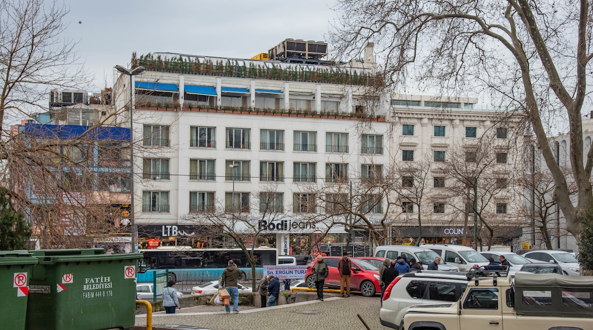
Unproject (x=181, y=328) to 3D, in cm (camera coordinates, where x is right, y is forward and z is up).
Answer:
(-250, 1408, -355)

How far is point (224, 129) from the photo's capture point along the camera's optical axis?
57.3 m

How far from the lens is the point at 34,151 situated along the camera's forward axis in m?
16.4

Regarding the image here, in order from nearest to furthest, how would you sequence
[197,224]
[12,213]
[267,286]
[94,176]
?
[12,213] → [94,176] → [267,286] → [197,224]

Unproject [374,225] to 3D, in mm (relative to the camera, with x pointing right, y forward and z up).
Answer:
(7022, 58000, -5388)

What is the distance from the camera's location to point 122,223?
2758 cm

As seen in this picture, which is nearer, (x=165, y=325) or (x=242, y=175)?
(x=165, y=325)

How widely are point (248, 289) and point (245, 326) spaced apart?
16.3 metres

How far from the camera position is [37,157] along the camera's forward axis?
16297 mm

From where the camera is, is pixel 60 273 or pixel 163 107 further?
pixel 163 107

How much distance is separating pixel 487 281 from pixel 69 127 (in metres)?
14.5

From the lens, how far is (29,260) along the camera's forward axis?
9.69 m

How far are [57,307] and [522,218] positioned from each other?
172 feet

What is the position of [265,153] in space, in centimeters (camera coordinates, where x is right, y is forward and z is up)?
(-279, 5816, 105)

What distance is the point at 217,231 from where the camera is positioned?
44375 mm

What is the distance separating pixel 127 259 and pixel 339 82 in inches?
1889

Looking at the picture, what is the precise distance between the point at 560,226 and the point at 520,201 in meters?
6.16

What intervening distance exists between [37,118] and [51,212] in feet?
9.73

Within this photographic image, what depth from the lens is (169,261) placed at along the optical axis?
46219 mm

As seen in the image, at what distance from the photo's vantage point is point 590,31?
49.0 ft

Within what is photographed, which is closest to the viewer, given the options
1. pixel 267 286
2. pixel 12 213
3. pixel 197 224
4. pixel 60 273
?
pixel 60 273

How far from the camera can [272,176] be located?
5806cm

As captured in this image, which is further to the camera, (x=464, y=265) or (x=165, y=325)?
(x=464, y=265)
